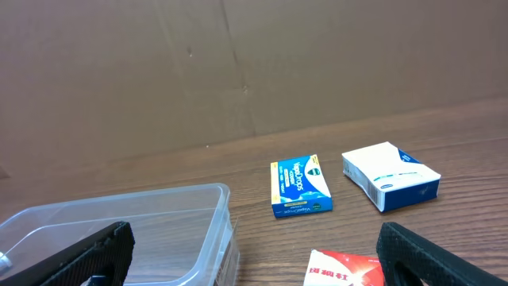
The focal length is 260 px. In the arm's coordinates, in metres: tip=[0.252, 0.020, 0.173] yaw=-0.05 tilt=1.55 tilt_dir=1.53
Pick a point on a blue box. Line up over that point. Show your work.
Blue box: at (301, 187)
Going straight down, the gripper lands: below the picture
Gap right in the picture: about 0.033 m
Gap up in the picture: about 0.239 m
Picture right, in the arm's axes = (cos(yaw), sin(yaw)) = (cos(-0.05), sin(-0.05)) = (0.999, -0.050)
Picture up, in the arm's axes = (-sin(yaw), cos(yaw)) = (0.050, 0.999)
Move = gap right * picture right + gap up * picture up = 0.033 * (0.999, -0.050) + 0.239 * (0.050, 0.999) = (0.045, 0.237) m
Target = tip + move = (0.252, 0.020) + (0.045, 0.237) = (0.297, 0.257) m
Distance to move = sqrt(0.045^2 + 0.237^2) = 0.241 m
Lined up before the move (within 0.02 m)? 0.241 >= 0.02, so no
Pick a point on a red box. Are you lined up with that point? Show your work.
Red box: at (345, 271)
Going straight down, the gripper lands: below the picture
Gap right in the picture: about 0.052 m
Gap up in the picture: about 0.094 m
Picture right, in the arm's axes = (cos(yaw), sin(yaw)) = (cos(-0.05), sin(-0.05)) = (0.999, -0.050)
Picture up, in the arm's axes = (-sin(yaw), cos(yaw)) = (0.050, 0.999)
Move = gap right * picture right + gap up * picture up = 0.052 * (0.999, -0.050) + 0.094 * (0.050, 0.999) = (0.057, 0.091) m
Target = tip + move = (0.252, 0.020) + (0.057, 0.091) = (0.309, 0.111) m
Distance to move = sqrt(0.057^2 + 0.091^2) = 0.107 m
Lined up (within 0.02 m)? 0.107 >= 0.02, so no
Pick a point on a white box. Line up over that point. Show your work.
White box: at (390, 176)
Going straight down, the gripper lands: below the picture
Gap right in the picture: about 0.149 m
Gap up in the picture: about 0.213 m
Picture right, in the arm's axes = (cos(yaw), sin(yaw)) = (cos(-0.05), sin(-0.05)) = (0.999, -0.050)
Picture up, in the arm's axes = (-sin(yaw), cos(yaw)) = (0.050, 0.999)
Move = gap right * picture right + gap up * picture up = 0.149 * (0.999, -0.050) + 0.213 * (0.050, 0.999) = (0.160, 0.205) m
Target = tip + move = (0.252, 0.020) + (0.160, 0.205) = (0.412, 0.225) m
Distance to move = sqrt(0.160^2 + 0.205^2) = 0.260 m
Lined up before the move (within 0.02 m)? 0.260 >= 0.02, so no
